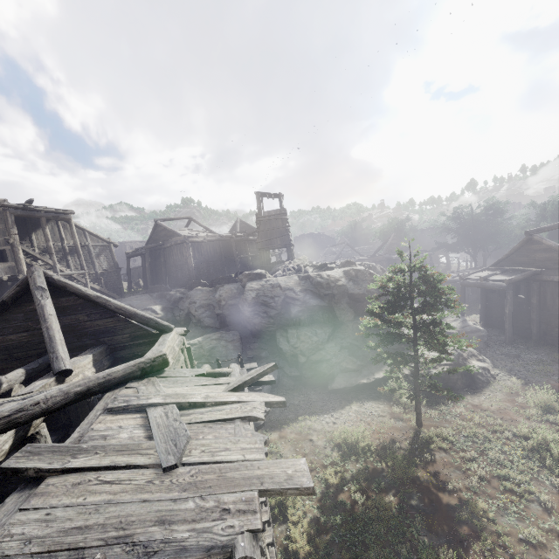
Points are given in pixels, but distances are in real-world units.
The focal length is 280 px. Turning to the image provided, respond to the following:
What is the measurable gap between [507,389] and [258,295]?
15.5 m

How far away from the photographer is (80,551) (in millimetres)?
2688

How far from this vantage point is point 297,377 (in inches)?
679

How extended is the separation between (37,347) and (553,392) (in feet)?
73.1

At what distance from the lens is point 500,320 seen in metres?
23.1

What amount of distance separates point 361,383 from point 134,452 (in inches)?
542

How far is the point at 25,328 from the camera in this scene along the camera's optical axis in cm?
1036

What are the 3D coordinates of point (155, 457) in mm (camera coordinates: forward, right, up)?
(3871, -1724, -2462)

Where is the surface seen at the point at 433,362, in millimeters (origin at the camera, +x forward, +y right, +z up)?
(11500, 6343, -3396)

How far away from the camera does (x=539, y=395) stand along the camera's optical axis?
13406 mm

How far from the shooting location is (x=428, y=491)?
9352 millimetres

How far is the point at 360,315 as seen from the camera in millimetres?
19766

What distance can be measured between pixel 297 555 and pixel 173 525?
7.18 metres

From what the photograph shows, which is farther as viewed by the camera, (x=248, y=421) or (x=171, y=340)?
(x=171, y=340)

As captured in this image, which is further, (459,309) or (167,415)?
(459,309)

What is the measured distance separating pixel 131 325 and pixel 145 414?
679 cm

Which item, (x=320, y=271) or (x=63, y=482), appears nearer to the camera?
(x=63, y=482)

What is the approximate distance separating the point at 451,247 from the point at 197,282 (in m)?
41.1

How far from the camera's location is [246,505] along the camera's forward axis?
3.24 metres

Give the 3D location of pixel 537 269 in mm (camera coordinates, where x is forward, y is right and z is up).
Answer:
(19812, 18296, 712)

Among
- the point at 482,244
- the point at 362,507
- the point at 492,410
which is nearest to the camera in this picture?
the point at 362,507

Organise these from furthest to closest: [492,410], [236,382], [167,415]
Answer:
[492,410] → [236,382] → [167,415]

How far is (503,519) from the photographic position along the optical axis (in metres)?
8.23
